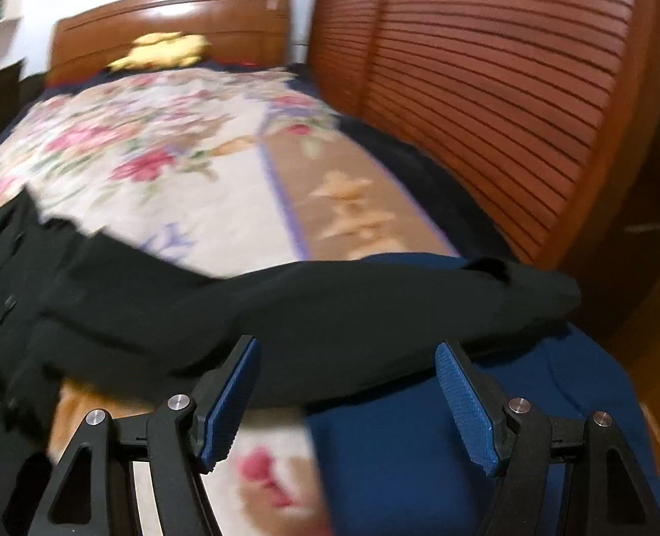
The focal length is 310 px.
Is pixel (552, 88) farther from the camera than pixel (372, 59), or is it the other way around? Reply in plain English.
That would be pixel (372, 59).
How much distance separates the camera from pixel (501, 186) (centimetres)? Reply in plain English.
I'd estimate 40.2 cm.
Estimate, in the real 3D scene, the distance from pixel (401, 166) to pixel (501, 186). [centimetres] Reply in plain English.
approx 15.7 cm
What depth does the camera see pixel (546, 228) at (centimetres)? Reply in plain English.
Close to 33.7 cm.
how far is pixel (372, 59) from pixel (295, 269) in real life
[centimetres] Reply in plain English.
roughly 73.0 cm
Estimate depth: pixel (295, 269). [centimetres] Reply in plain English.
It's 23.7 cm away.
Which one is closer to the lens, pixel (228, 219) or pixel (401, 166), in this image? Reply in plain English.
Pixel (228, 219) is closer.
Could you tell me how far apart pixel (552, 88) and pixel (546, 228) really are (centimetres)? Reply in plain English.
Looks like 19.0 cm.
